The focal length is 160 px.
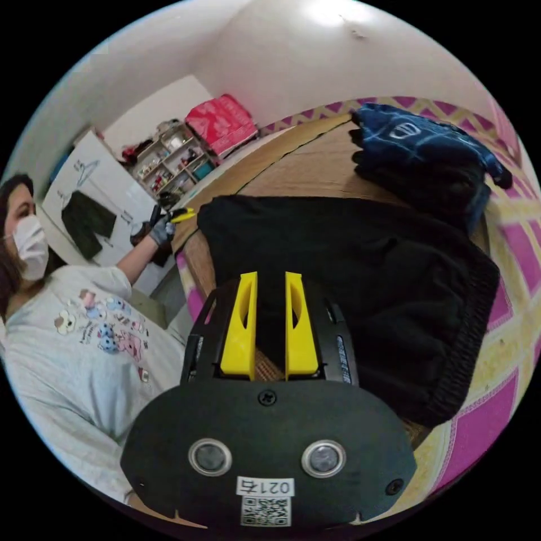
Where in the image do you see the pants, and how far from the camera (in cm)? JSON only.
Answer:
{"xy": [350, 270], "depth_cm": 25.5}

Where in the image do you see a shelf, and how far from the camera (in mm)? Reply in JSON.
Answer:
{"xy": [174, 152], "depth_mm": 2054}

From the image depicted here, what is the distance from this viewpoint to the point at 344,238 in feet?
0.978

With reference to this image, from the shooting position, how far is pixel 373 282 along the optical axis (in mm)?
223

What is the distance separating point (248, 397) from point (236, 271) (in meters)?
0.376

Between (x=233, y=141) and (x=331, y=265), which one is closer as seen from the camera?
(x=331, y=265)

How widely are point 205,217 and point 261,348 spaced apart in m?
0.719

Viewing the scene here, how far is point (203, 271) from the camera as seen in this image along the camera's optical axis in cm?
51.4

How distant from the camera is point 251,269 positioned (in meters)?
0.385

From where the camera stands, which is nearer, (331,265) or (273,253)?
(331,265)

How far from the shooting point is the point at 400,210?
0.254 meters

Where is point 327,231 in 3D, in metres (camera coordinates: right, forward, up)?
(0.123, 0.332, 0.095)

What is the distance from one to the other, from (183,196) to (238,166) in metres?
1.415

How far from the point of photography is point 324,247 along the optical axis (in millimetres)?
314

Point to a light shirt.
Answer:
(85, 350)

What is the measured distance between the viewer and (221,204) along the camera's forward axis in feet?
2.416

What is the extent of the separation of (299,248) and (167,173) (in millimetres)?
3249

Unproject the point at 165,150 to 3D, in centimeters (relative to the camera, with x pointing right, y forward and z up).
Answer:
(-193.3, 194.8, 225.2)

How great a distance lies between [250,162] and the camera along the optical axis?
117.3 cm

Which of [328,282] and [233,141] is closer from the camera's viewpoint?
[328,282]
